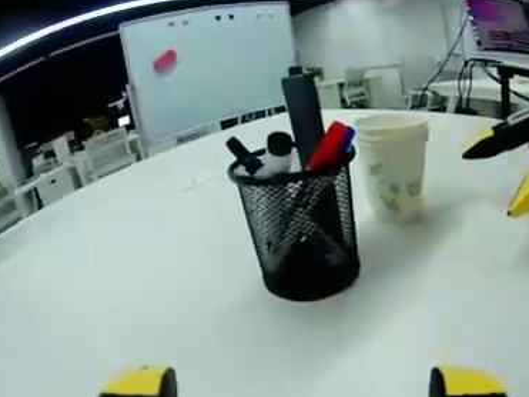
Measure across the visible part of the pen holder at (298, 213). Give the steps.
Physical size ≈ 7.2 cm
Edge pixels: (251, 233), (353, 223)
Size in the image = √((353 − 251)² + (233 − 223)²) = 102 px
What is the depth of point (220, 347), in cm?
18.9
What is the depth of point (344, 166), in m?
0.19
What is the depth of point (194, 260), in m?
0.30
